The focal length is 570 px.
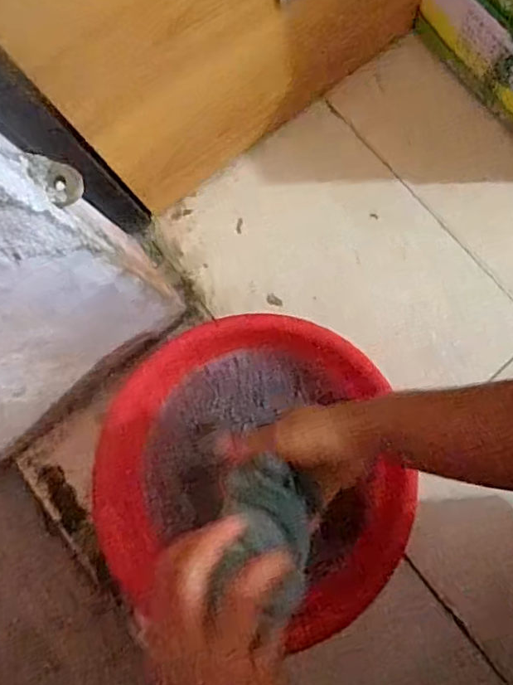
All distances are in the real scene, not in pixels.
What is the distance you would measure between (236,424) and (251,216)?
263 millimetres

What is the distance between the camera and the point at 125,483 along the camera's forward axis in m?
0.616

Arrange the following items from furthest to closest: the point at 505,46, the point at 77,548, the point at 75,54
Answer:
1. the point at 77,548
2. the point at 505,46
3. the point at 75,54

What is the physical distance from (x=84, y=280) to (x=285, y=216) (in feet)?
1.065

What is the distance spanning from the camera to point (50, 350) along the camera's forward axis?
540mm

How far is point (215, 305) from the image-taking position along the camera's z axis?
28.20 inches

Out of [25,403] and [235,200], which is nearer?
[25,403]

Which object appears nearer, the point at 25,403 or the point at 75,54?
the point at 75,54

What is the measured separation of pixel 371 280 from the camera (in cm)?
69.6

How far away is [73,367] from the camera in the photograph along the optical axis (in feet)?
1.990

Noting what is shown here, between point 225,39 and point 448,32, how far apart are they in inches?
12.54

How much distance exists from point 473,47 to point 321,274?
13.30 inches

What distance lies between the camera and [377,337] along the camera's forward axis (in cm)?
69.6

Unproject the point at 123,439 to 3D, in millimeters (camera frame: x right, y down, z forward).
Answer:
(-131, 92, 618)

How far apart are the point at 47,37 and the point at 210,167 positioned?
1.128ft

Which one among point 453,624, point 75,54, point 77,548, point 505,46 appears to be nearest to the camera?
point 75,54

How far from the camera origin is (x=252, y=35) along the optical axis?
1.713 ft

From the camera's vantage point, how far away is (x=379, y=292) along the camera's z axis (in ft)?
2.278

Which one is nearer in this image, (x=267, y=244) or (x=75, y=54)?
(x=75, y=54)

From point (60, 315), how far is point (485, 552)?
0.513 m

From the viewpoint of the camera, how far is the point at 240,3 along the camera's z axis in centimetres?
48.0

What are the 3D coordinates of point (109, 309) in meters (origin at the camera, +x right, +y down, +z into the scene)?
(-0.134, -0.034, 0.551)

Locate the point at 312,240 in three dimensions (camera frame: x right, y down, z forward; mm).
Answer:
(71, -132, 714)
